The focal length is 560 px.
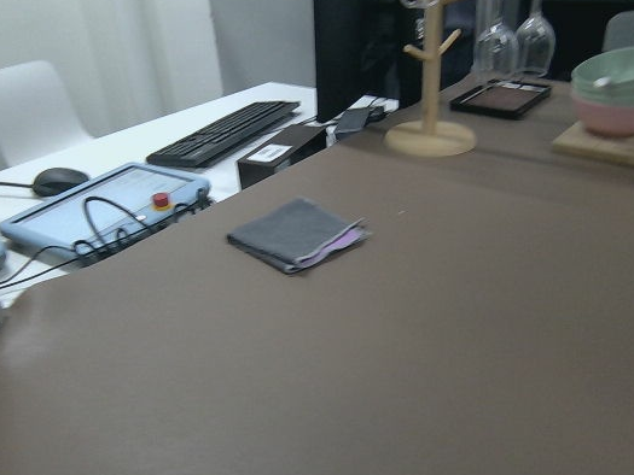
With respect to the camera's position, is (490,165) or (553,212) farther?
(490,165)

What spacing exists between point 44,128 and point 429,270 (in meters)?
1.275

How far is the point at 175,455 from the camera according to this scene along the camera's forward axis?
0.407 metres

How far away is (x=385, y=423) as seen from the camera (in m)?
0.405

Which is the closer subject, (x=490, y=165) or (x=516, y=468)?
(x=516, y=468)

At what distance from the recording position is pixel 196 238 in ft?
2.099

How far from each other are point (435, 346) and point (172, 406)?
0.217m

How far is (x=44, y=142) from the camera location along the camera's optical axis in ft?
4.787

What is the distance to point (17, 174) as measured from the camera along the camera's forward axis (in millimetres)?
1075

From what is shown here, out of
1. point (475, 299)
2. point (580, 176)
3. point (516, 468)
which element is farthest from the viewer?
point (580, 176)

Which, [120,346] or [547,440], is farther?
[120,346]

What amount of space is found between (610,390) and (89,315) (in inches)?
18.14

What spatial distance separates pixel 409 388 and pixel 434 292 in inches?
4.44

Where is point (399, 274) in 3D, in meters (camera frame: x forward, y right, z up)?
(0.539, 0.079, -0.035)

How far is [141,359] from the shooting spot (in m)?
0.492

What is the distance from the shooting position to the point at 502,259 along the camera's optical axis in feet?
1.753

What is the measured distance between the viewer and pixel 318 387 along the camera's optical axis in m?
0.440

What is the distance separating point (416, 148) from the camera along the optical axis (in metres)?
0.741

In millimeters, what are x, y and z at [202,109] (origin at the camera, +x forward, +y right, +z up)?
(1210, -246, 276)

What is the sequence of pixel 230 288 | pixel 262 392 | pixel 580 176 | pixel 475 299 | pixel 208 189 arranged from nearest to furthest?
1. pixel 262 392
2. pixel 475 299
3. pixel 230 288
4. pixel 580 176
5. pixel 208 189

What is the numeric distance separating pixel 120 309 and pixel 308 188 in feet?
0.872

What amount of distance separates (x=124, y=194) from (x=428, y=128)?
18.86 inches

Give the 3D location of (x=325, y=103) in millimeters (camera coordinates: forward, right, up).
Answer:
(868, 13, 207)
